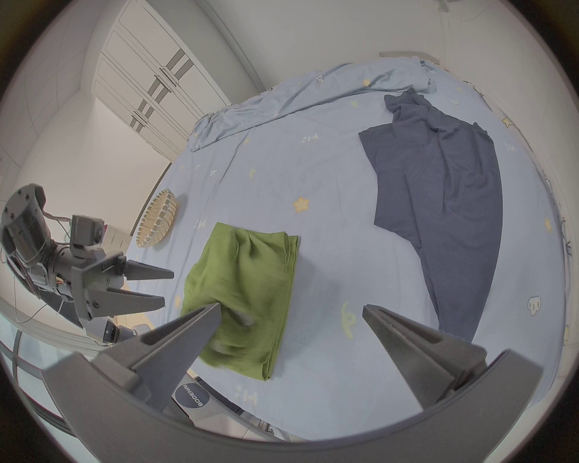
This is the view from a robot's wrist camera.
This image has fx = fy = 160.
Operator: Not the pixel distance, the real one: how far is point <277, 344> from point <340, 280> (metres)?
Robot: 0.146 m
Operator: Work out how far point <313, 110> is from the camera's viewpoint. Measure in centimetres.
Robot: 49.6 cm
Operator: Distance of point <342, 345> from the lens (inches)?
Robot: 7.4 in
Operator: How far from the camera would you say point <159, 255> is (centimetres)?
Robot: 50.3 cm
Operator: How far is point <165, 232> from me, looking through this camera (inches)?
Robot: 20.7 in
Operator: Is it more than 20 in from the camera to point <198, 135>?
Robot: Yes
